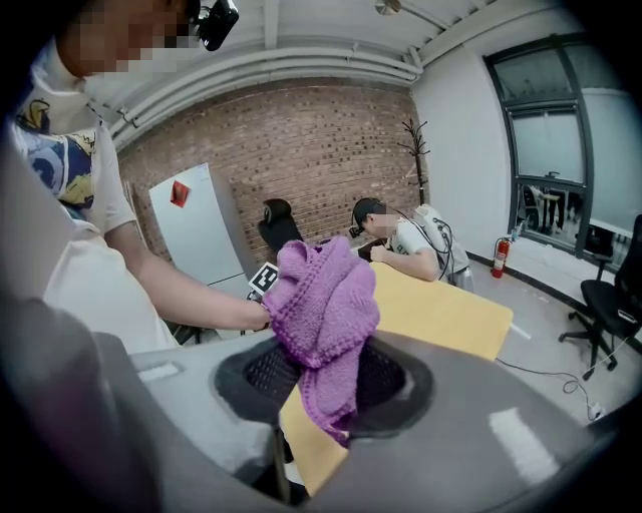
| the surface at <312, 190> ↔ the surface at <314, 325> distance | 1.66 metres |
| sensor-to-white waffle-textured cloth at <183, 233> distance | not in view |
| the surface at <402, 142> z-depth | 1.64 metres |
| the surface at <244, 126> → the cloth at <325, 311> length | 1.90 metres |
